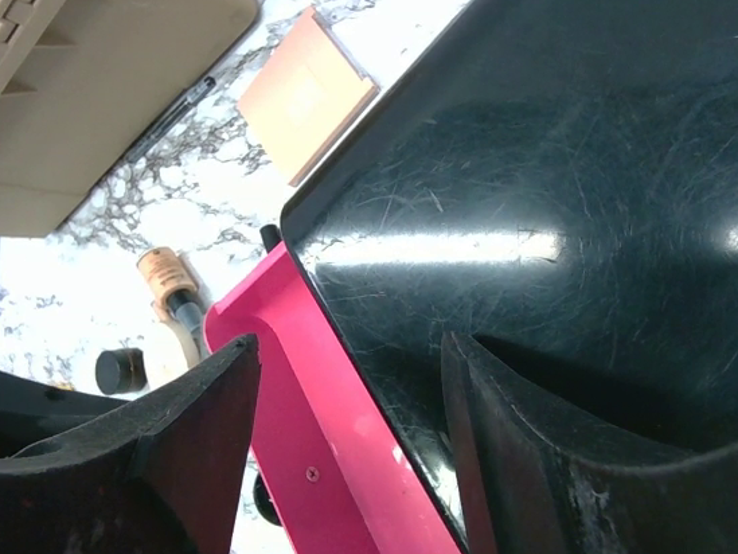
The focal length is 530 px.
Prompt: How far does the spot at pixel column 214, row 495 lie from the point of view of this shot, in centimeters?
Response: 10.5

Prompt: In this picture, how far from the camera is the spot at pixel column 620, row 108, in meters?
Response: 0.130

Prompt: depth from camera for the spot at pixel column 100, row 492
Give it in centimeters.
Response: 6.2

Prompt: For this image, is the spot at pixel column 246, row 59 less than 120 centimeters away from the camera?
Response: Yep

